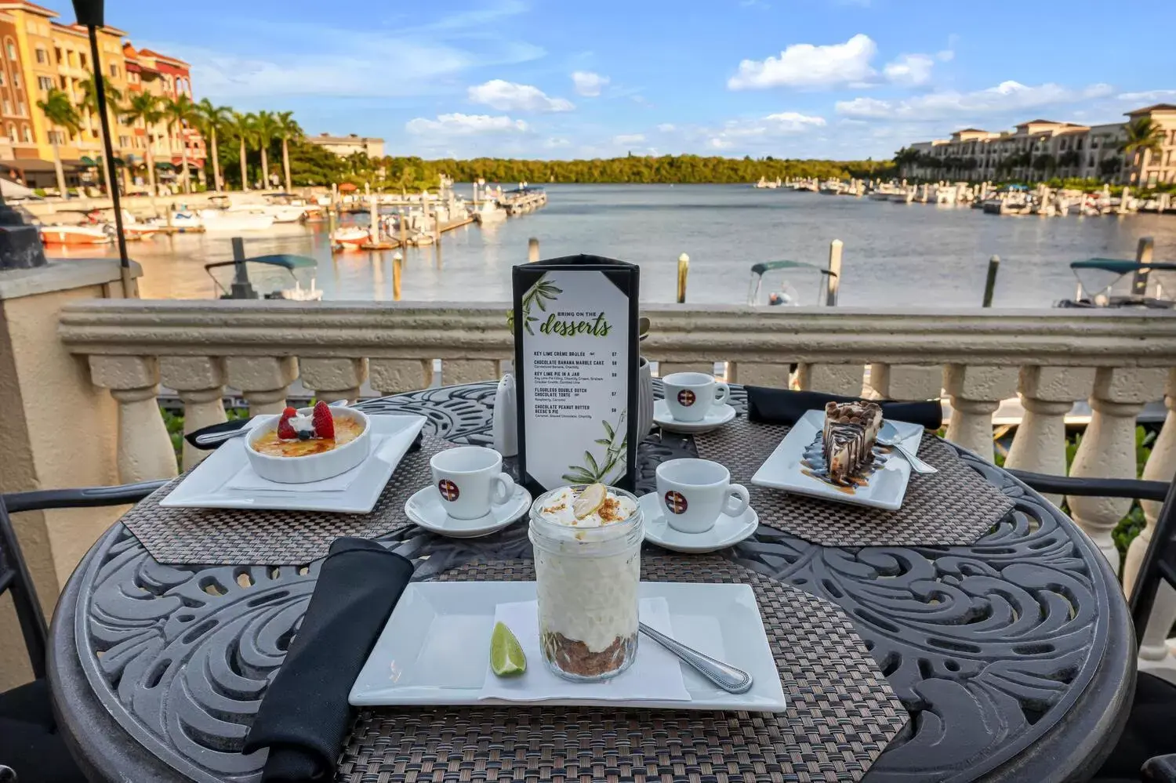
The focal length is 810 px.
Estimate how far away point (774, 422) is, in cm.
114.5
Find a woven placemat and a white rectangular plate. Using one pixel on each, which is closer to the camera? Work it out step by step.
Woven placemat: at (660, 738), depth: about 52.9 cm
White rectangular plate: at (465, 625), depth: about 62.1 cm
Comparison: 52.9 < 62.1
Closer: woven placemat
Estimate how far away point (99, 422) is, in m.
1.51
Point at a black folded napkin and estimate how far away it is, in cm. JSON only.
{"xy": [815, 400], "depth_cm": 114.4}
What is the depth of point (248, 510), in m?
0.87
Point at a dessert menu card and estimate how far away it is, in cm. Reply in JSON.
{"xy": [575, 371], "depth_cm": 81.5}
